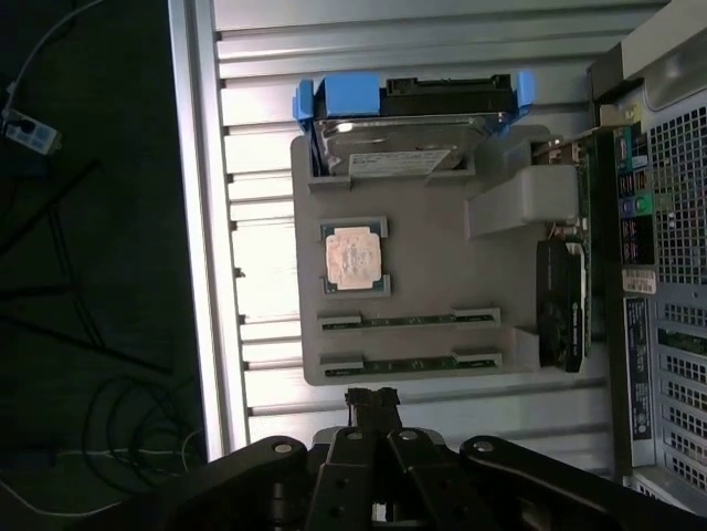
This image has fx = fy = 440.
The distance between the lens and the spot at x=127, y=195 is 114.7 cm.
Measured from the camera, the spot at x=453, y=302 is 36.1 cm away.
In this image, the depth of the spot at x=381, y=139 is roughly 23.5 cm.
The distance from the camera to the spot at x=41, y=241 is 113.8 cm.
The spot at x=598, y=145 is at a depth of 35.2 cm.
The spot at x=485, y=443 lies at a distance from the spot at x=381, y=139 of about 17.4 cm.
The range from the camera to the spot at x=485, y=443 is 10.3 cm.
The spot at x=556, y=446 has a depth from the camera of 37.4 cm.
